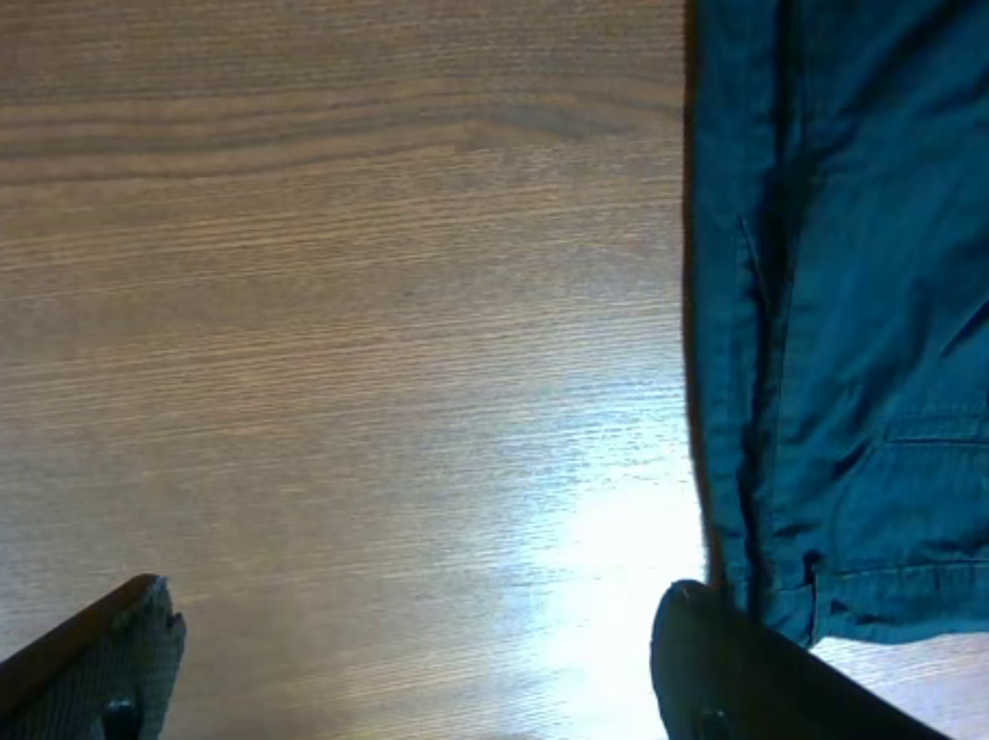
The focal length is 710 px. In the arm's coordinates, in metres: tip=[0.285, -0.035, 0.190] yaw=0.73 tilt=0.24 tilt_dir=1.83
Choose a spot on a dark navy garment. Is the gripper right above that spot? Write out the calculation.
Dark navy garment: pixel (903, 265)
Going straight down, the gripper lands at: (363, 339)
Offset right in the picture ≈ 0.223 m
Offset up in the picture ≈ 0.031 m
Picture right, in the arm's axes = (cos(yaw), sin(yaw)) = (cos(0.73), sin(0.73)) = (0.745, 0.667)
Picture up, in the arm's axes = (-sin(yaw), cos(yaw)) = (-0.667, 0.745)
Move = offset right · picture right + offset up · picture up = 0.223 · (0.745, 0.667) + 0.031 · (-0.667, 0.745) = (0.145, 0.172) m
New position = tip + move = (0.285, -0.035) + (0.145, 0.172) = (0.430, 0.137) m
Length of the move = √(0.145² + 0.172²) = 0.225 m
Lined up (within 0.02 m)? 0.225 ≥ 0.02, so no
